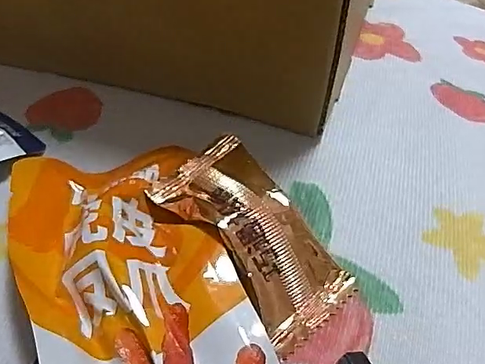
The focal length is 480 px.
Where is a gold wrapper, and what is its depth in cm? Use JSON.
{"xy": [293, 280], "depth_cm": 13.3}
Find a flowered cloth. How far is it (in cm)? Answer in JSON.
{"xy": [472, 178], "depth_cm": 17.2}
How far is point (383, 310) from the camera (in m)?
0.14
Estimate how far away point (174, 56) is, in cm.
18.0
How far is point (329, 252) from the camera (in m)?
0.15
